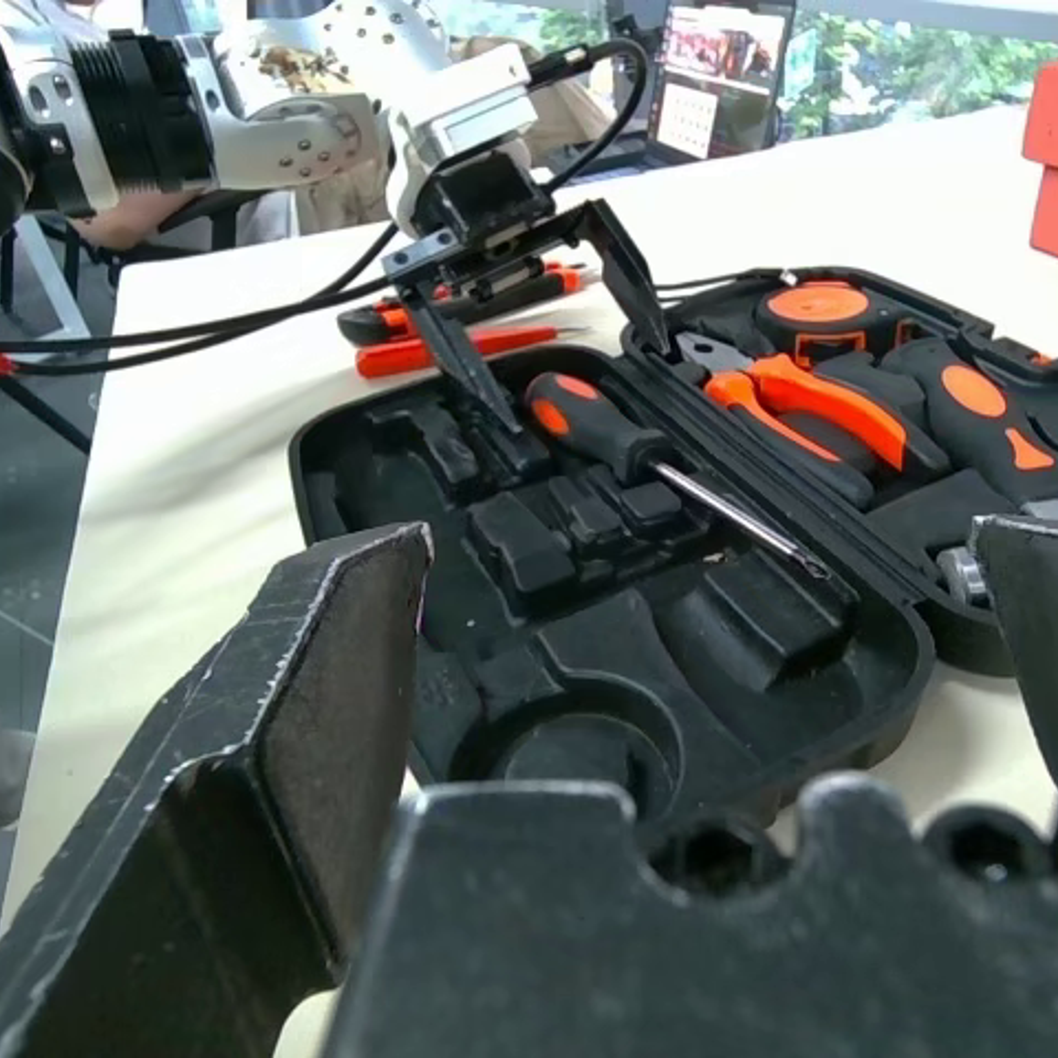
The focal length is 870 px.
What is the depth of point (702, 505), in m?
0.30
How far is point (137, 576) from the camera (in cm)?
33.4
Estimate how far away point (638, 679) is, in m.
0.24
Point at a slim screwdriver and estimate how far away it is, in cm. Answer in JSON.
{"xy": [569, 406], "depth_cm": 34.3}
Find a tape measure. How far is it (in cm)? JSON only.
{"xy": [814, 320], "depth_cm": 38.3}
